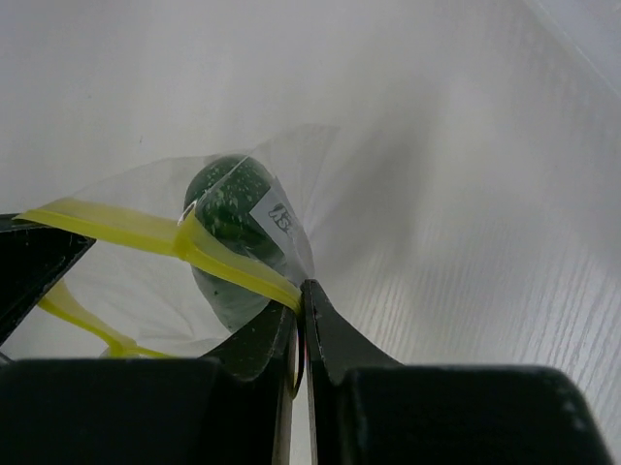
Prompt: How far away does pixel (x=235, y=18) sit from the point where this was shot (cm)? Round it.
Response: 31 cm

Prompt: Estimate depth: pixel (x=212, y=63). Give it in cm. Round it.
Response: 32 cm

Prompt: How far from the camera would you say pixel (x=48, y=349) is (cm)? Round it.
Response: 39 cm

